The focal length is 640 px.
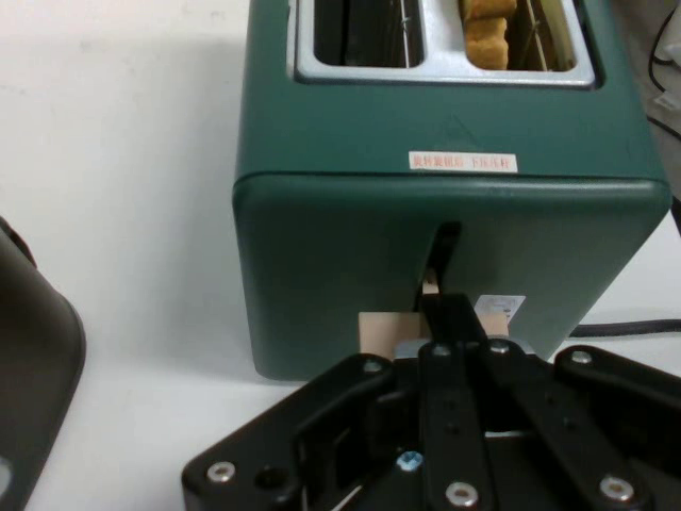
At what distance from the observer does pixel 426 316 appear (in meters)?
0.182

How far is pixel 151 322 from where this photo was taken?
321mm

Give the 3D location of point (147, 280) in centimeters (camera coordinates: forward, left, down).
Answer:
(33.2, 10.0, 1.3)

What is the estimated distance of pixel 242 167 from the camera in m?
0.180

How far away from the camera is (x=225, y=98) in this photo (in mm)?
400

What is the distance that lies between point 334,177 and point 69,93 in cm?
28.3

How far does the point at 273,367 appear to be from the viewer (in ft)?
0.929

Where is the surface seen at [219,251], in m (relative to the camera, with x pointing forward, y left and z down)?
(0.343, 0.065, -0.002)

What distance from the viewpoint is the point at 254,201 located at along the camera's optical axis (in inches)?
6.97

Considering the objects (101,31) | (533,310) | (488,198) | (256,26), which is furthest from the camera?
(101,31)

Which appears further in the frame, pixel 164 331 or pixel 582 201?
pixel 164 331

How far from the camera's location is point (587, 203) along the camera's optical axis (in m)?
0.181

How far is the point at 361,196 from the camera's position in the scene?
0.578ft

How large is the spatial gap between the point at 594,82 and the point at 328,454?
0.142m

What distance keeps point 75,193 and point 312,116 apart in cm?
22.0

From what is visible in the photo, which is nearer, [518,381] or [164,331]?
[518,381]

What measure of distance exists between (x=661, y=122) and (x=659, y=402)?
116.1cm

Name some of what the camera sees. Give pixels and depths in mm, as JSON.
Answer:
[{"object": "lever", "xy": [388, 327], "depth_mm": 206}, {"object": "toaster", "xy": [341, 267], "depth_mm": 204}]
